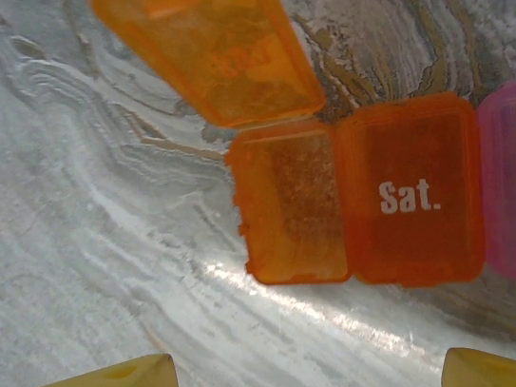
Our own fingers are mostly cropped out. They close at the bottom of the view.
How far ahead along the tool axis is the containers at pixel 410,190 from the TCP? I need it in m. 0.008 metres
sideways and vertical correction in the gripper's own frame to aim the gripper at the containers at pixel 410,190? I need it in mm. 22 millimetres to the right and 44 millimetres up
